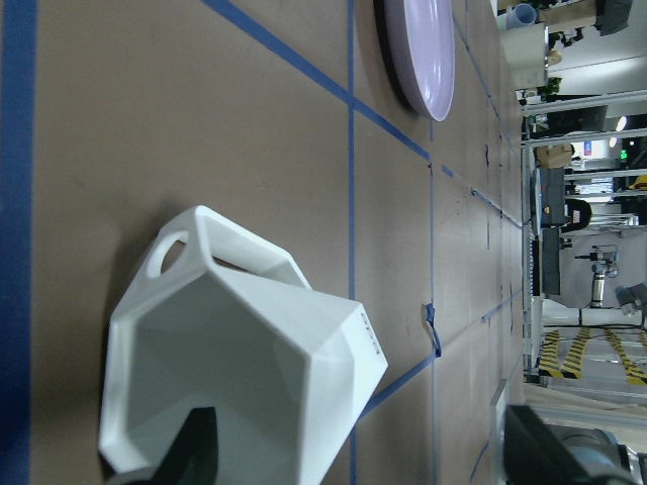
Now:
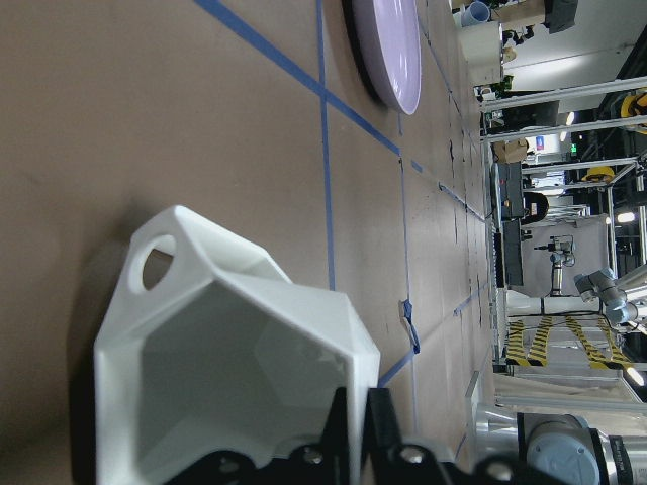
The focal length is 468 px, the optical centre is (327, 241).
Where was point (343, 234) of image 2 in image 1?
[365, 237]
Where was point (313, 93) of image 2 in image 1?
[341, 101]
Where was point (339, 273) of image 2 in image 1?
[359, 274]
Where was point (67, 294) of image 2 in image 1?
[103, 282]
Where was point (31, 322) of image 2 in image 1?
[72, 305]
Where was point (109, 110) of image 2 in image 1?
[147, 121]
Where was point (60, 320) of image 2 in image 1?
[96, 305]
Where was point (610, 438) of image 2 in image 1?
[639, 455]
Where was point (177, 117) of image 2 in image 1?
[208, 126]
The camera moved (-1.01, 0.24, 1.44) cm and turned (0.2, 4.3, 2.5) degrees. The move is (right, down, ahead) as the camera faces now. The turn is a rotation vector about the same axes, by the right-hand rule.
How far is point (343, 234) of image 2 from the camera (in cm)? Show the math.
Same point in image 1: (365, 237)
Lens distortion: small
Corrected for the turn = (365, 237) rotated by (-0.2, -4.3, -2.5) degrees = (330, 238)
Parallax in x = 330 - 343 = -13 px
Pixels from centre = 330 - 327 = 3 px
Depth = (focal length * move right - pixels from centre * move ahead) / parallax = (468 * (-1.01) - 3 * 1.44) / (-13) = (-472.68 - 4.32) / (-13) = -477 / (-13) = 36.7 cm
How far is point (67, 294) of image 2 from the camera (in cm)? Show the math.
Same point in image 1: (103, 282)
Lens distortion: small
Corrected for the turn = (103, 282) rotated by (-0.2, -4.3, -2.5) degrees = (60, 296)
Parallax in x = 60 - 67 = -7 px, too small to triangulate
Depth ≈ 13.9 cm
